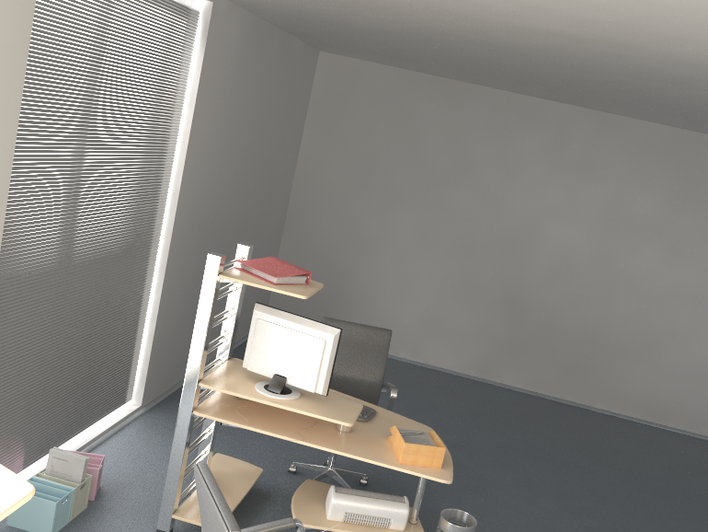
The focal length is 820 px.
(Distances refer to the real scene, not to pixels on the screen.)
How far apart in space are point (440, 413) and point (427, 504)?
1.91m

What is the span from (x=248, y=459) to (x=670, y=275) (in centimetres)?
483

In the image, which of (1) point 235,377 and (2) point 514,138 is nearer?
(1) point 235,377

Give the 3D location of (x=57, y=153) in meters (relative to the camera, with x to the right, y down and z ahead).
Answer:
(-1.50, -0.57, 4.18)

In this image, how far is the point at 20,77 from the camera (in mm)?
3614

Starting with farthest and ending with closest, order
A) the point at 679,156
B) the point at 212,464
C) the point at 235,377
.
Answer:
the point at 679,156, the point at 212,464, the point at 235,377

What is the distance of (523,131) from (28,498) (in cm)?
716

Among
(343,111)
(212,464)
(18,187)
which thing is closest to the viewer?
(18,187)

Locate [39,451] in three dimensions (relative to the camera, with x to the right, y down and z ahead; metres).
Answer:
(-1.82, 1.07, 4.77)

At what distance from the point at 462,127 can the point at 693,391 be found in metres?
3.60

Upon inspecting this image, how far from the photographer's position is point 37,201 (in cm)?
412

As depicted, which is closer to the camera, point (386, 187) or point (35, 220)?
point (35, 220)

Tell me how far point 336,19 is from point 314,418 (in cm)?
263

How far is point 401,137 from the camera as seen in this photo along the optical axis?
8.45m

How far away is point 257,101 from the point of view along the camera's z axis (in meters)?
6.90

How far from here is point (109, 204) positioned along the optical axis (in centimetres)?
488

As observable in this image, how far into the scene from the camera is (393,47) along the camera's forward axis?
6377 mm

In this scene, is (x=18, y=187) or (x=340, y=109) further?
(x=340, y=109)

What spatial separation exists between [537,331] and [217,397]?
4.73m

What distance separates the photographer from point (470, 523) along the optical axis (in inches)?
181

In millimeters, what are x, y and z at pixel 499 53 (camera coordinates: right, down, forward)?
(942, -1369, 5243)

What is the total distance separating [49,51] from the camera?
3.90 meters

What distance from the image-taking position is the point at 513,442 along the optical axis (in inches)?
275
